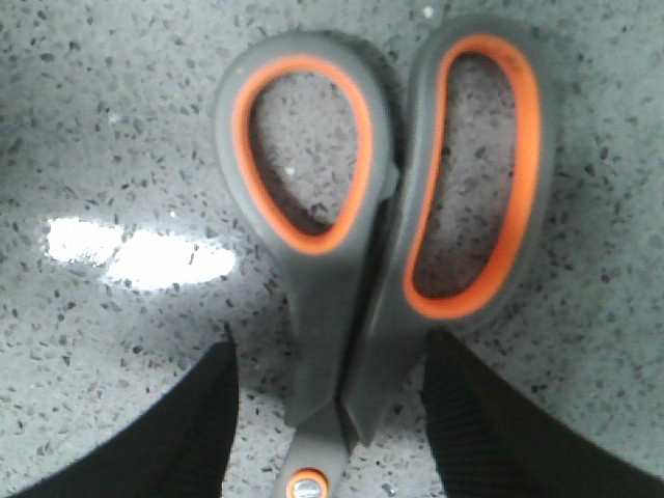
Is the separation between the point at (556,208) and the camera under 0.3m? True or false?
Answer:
True.
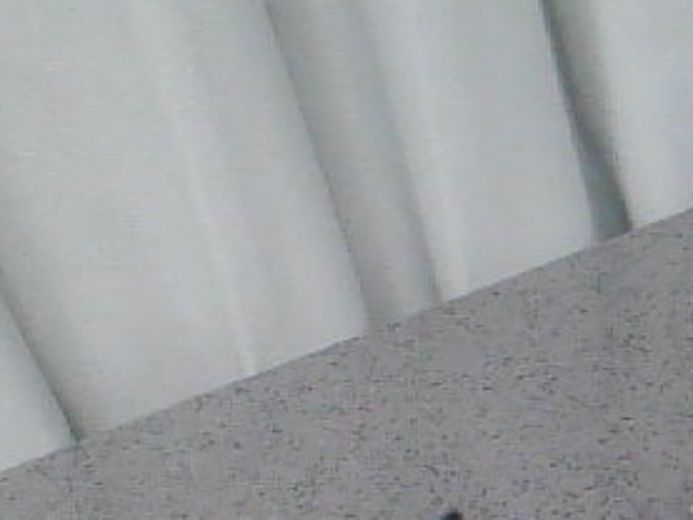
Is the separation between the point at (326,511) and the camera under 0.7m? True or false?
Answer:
True.
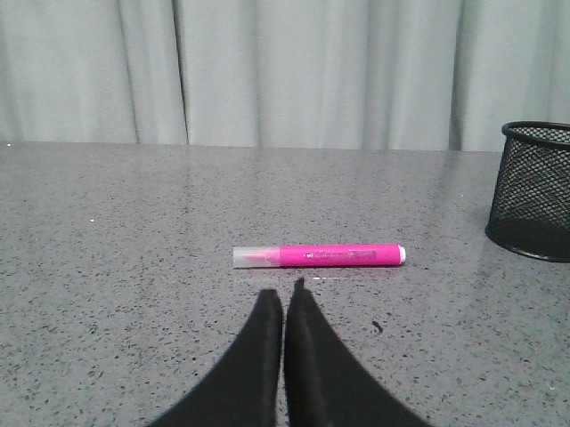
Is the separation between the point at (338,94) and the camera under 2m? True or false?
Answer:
True.
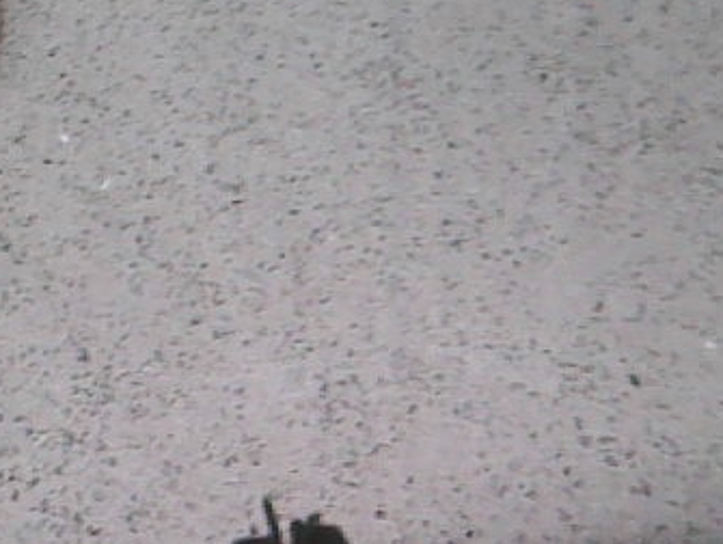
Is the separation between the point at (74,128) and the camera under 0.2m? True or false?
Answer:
False.
